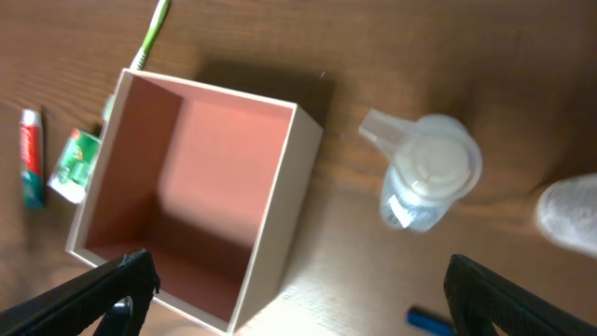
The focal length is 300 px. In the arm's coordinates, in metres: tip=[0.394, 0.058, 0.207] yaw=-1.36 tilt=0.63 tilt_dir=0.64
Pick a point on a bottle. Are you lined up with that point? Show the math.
Bottle: at (429, 177)
Spot straight below the gripper: (360, 230)
Offset right in the image ~ 0.050 m
Offset up in the image ~ 0.038 m
Image right, in the arm's axes = (cos(yaw), sin(yaw)) = (cos(-1.36), sin(-1.36)) = (0.209, -0.978)
Image up, in the arm's axes = (-sin(yaw), cos(yaw)) = (0.978, 0.209)
Move = offset right * image right + offset up * image up = 0.050 * (0.209, -0.978) + 0.038 * (0.978, 0.209) = (0.048, -0.041) m
Target = tip + move = (0.394, 0.058) + (0.048, -0.041) = (0.442, 0.017) m
Distance to move = sqrt(0.048**2 + (-0.041)**2) = 0.063 m
Lined up (within 0.02 m)? 0.063 >= 0.02, so no
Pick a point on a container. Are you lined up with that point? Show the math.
Container: at (279, 224)
Spot straight below the gripper: (360, 230)
Offset right in the image ~ -0.066 m
Offset up in the image ~ 0.007 m
Image right, in the arm's axes = (cos(yaw), sin(yaw)) = (cos(-1.36), sin(-1.36)) = (0.209, -0.978)
Image up, in the arm's axes = (-sin(yaw), cos(yaw)) = (0.978, 0.209)
Move = offset right * image right + offset up * image up = -0.066 * (0.209, -0.978) + 0.007 * (0.978, 0.209) = (-0.007, 0.066) m
Target = tip + move = (0.394, 0.058) + (-0.007, 0.066) = (0.387, 0.124) m
Distance to move = sqrt((-0.007)**2 + 0.066**2) = 0.066 m
Lined up (within 0.02 m)? 0.066 >= 0.02, so no
